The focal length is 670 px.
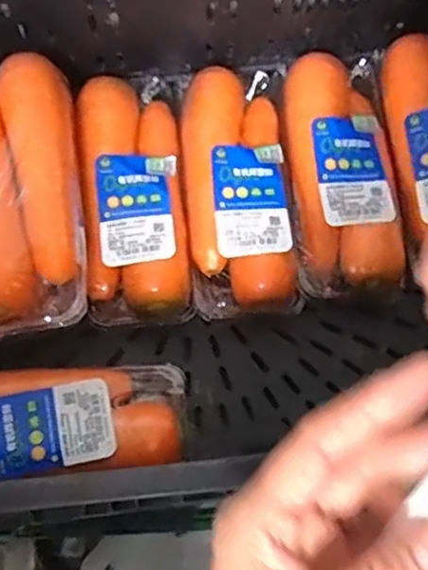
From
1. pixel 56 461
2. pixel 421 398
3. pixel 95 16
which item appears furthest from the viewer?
pixel 95 16

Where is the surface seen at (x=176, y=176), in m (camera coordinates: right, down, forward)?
(-0.033, -0.093, 0.575)

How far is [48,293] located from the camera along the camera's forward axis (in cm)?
51.1

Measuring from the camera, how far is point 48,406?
0.496 meters

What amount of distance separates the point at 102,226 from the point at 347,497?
0.370 meters

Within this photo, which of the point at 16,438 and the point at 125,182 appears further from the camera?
the point at 125,182

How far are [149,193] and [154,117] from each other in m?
0.086

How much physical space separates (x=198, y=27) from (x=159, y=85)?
0.065 m

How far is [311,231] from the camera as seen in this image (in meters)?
0.577

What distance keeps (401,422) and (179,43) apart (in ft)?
1.623

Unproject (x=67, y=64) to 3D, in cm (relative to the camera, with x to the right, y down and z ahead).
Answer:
(-13.2, -19.9, 59.8)

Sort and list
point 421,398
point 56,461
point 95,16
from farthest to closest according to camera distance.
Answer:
point 95,16, point 56,461, point 421,398

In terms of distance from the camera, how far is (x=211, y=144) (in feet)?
1.905

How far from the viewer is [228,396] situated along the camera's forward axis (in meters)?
0.558

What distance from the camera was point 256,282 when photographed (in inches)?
21.69

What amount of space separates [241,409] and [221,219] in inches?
6.25

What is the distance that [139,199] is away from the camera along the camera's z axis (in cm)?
56.2

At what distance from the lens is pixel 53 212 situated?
1.633ft

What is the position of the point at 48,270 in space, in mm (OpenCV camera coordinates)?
(-122, -11, 489)

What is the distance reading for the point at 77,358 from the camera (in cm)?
56.7

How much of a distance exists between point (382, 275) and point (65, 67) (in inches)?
13.16

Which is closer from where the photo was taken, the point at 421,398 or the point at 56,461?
the point at 421,398

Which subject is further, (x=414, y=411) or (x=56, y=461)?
(x=56, y=461)
